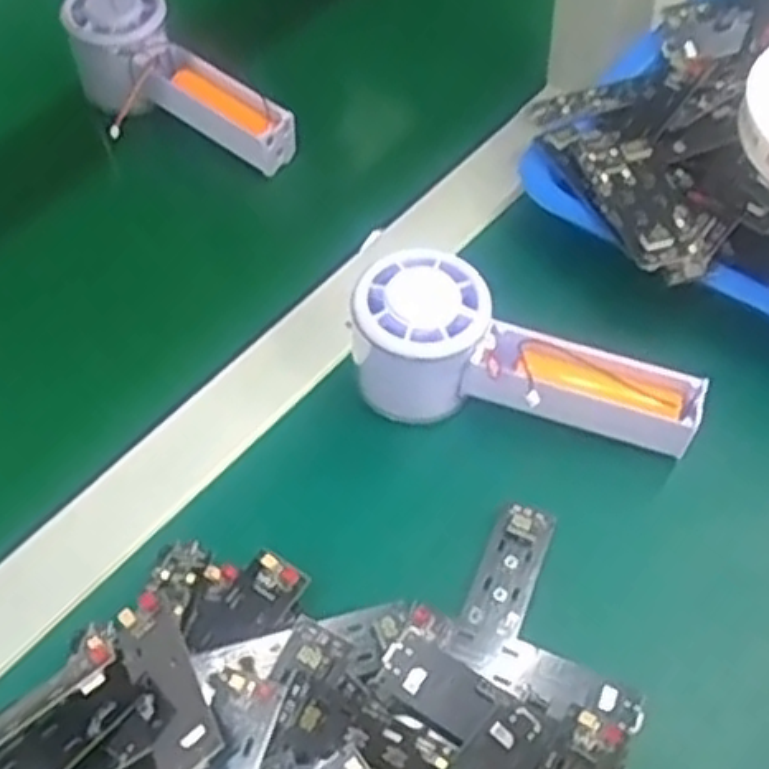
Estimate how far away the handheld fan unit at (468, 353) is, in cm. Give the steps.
Opposite edges: (352, 337), (709, 382)
Physical span ~ 15.4 cm
Span in the image = sqrt((709 - 352)**2 + (382 - 337)**2) = 360 px
Focal length ~ 1000 px
Depth = focal length * physical span / span in the image = 1000 * 15.4 / 360 = 42.8 cm
